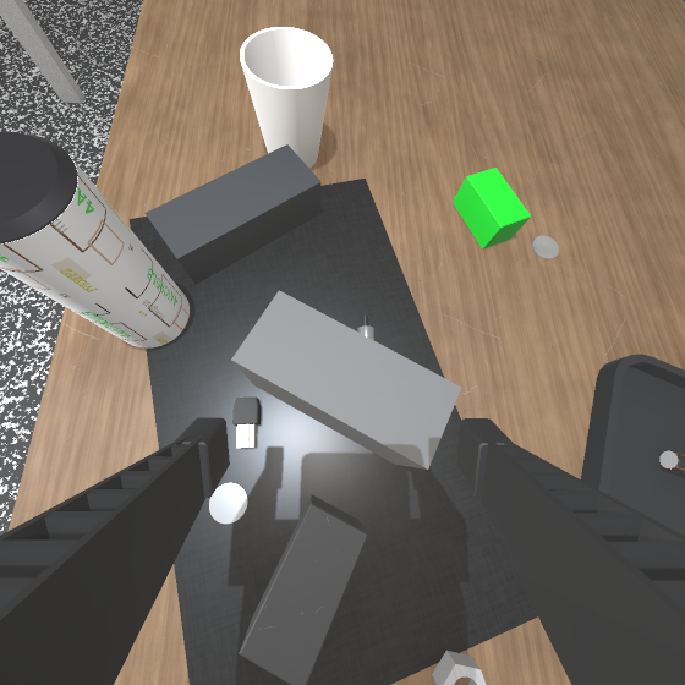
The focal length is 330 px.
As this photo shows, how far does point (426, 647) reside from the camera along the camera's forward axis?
0.20 metres

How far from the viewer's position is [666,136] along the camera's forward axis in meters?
0.37

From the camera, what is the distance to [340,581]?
0.563 feet

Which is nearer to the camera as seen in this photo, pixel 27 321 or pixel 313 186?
pixel 313 186

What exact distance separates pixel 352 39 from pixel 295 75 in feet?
0.55

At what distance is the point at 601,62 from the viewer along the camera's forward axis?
398mm

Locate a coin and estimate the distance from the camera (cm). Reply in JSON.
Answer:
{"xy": [228, 503], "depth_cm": 21.1}

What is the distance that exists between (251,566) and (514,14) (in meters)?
0.66

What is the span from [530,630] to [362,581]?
11.0 cm

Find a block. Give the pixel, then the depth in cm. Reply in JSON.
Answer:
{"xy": [348, 382], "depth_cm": 17.2}

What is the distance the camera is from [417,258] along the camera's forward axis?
11.27 inches

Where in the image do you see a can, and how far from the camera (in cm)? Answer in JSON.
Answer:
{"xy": [81, 246], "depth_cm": 13.8}

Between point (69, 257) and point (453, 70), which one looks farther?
point (453, 70)

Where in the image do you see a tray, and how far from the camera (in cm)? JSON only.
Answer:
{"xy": [639, 437], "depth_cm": 24.9}

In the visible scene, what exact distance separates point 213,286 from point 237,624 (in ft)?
0.74

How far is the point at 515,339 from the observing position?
0.884 ft

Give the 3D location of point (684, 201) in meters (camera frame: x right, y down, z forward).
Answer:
(0.353, -0.146, 0.336)

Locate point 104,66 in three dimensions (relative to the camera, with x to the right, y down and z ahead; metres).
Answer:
(-0.836, -0.969, 1.143)

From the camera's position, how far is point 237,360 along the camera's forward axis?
0.561 feet

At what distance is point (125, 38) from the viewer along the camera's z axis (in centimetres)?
119.6

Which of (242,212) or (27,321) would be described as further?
(27,321)

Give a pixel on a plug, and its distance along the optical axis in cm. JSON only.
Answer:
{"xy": [246, 421], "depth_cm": 21.6}

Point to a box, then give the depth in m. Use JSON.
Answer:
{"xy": [305, 592], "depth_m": 0.169}
